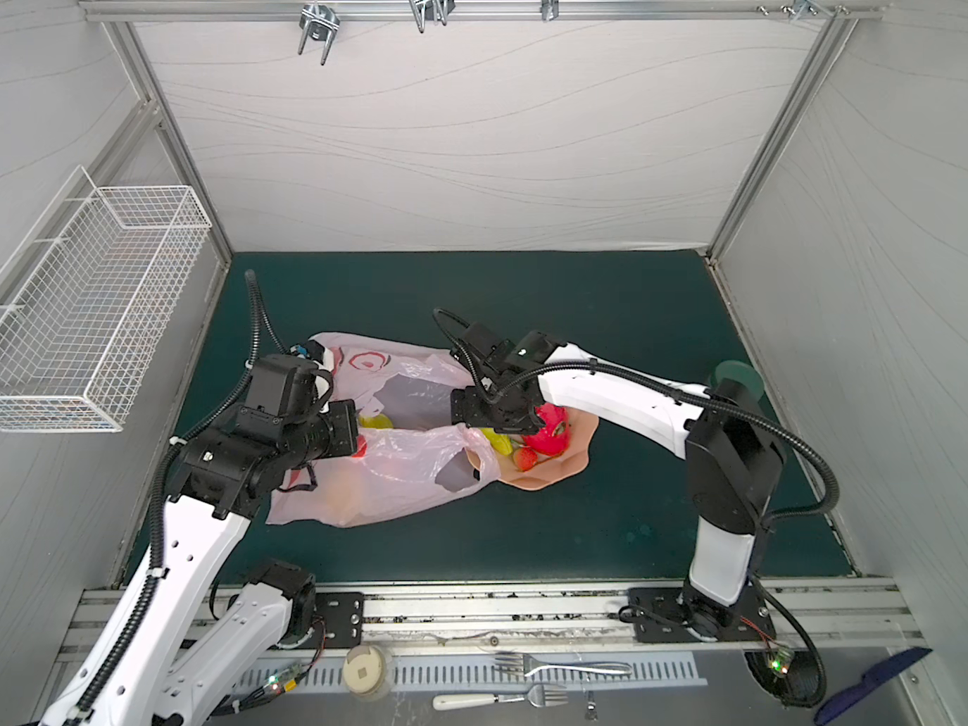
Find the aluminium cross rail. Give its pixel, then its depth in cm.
(91, 4), 78.7 cm
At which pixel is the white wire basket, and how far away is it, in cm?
(68, 332), 70.0 cm
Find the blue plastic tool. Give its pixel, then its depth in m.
(869, 680), 0.703 m
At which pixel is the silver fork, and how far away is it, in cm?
(514, 663), 71.2 cm
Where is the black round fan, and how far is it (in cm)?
(788, 675), 73.3 cm
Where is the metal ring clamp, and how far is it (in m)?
(550, 8), 0.802 m
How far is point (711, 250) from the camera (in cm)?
127.0
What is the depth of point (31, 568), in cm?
67.8
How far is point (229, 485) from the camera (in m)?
0.46
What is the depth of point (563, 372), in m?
0.58
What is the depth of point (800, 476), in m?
0.91
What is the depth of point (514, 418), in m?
0.74
